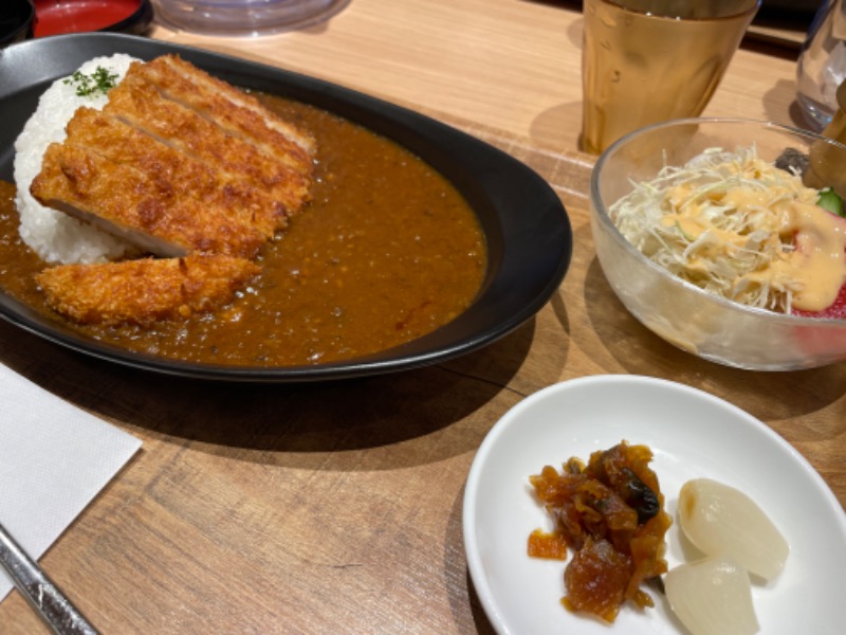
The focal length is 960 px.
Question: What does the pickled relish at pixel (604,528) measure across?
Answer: 5 cm.

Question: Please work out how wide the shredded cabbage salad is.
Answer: 7 cm.

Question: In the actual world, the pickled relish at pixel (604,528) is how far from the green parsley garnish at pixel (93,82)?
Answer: 33 cm.

